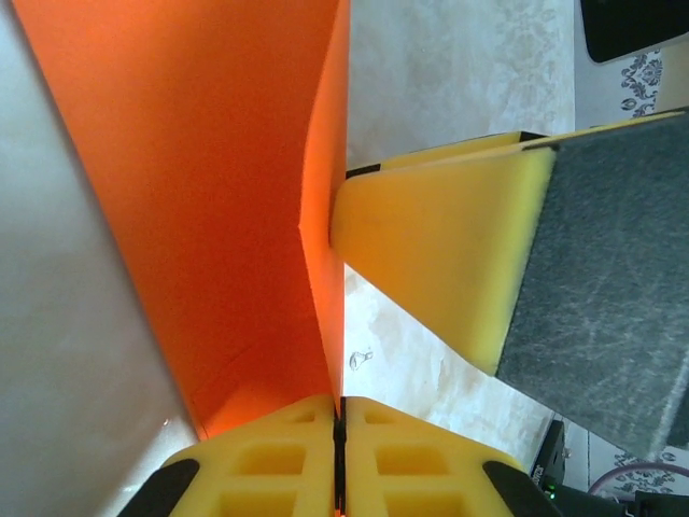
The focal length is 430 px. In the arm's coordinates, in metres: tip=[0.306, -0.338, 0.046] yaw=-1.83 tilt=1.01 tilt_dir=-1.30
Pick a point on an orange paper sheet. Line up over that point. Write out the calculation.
Orange paper sheet: at (201, 108)
Spot straight below the gripper: (273, 397)
Offset right in the picture: about -0.024 m
Offset up in the picture: about 0.065 m
Picture right, in the arm's axes = (cos(yaw), sin(yaw)) = (cos(-1.83), sin(-1.83)) = (-0.256, -0.967)
Picture up, in the arm's axes = (-sin(yaw), cos(yaw)) = (0.967, -0.256)
Move = offset right * picture right + offset up * picture up = -0.024 * (-0.256, -0.967) + 0.065 * (0.967, -0.256) = (0.069, 0.007) m
Goal = tip + move = (0.306, -0.338) + (0.069, 0.007) = (0.375, -0.331) m
Distance to move = sqrt(0.069^2 + 0.007^2) = 0.069 m
Already lined up (within 0.02 m)? 0.069 >= 0.02, so no
